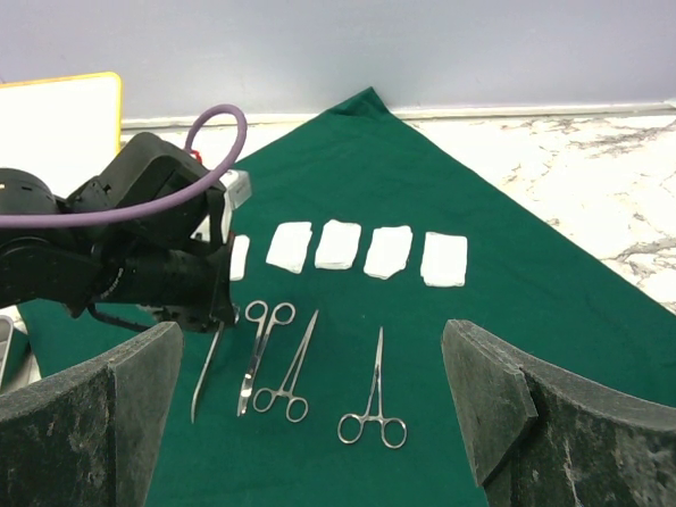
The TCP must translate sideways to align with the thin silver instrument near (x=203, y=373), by 0.133 metres left.
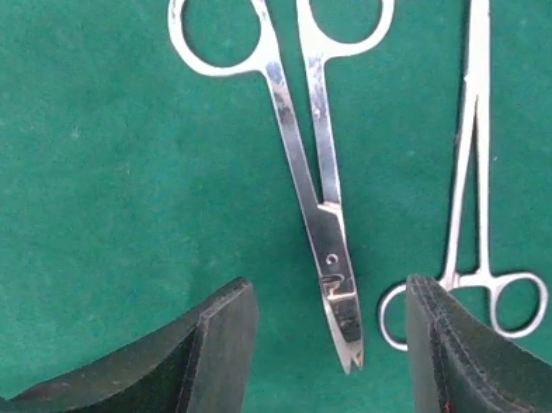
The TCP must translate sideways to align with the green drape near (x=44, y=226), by 0.085 metres left.
